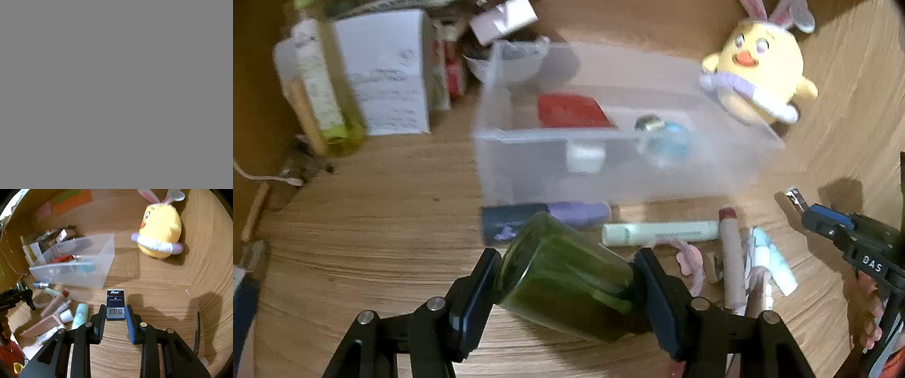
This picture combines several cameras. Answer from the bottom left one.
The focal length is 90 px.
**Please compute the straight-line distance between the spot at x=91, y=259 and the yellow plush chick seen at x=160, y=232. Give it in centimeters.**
23 centimeters

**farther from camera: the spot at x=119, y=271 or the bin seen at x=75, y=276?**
the spot at x=119, y=271

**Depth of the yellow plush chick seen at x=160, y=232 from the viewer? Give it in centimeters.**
17 centimeters

